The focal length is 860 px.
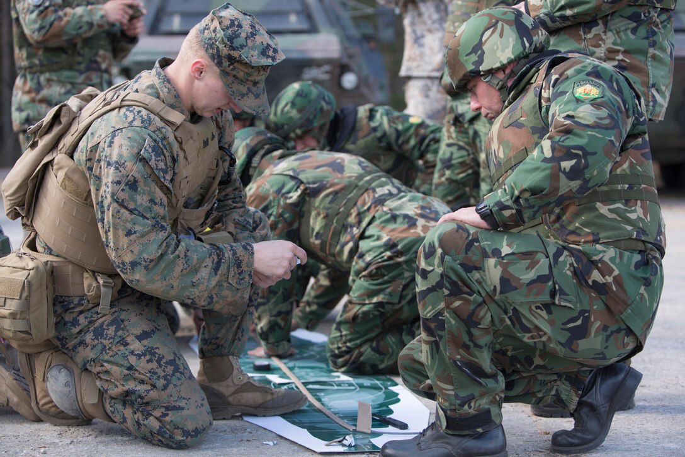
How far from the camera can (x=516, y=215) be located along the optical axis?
2.29 m

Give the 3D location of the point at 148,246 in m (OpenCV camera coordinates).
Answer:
(-0.56, 0.05, 2.51)

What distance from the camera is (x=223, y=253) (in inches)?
104

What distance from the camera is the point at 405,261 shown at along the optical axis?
3.48 meters

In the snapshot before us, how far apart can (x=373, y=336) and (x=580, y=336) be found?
4.25 feet

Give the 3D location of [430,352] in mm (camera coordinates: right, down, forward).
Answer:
(248, 351, 2445)

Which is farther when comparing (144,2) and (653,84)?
(144,2)

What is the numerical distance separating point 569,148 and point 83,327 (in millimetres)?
1571

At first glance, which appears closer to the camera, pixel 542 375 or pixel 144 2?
pixel 542 375

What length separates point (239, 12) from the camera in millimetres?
2691

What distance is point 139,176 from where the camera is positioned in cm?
251

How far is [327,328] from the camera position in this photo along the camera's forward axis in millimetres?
4398

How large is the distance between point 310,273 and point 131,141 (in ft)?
5.83

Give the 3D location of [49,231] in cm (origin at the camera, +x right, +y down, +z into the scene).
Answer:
(-93, 1, 273)

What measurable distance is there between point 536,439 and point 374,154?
232 centimetres

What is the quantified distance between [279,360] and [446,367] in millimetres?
1445

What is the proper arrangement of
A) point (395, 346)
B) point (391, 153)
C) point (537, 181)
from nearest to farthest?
point (537, 181), point (395, 346), point (391, 153)

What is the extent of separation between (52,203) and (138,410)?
0.70 m

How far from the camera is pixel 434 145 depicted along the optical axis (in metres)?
4.95

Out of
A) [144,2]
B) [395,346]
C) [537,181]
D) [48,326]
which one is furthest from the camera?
[144,2]

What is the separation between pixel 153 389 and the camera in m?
2.62

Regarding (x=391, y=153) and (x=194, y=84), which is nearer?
(x=194, y=84)

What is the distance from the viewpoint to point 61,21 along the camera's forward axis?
4.75 meters
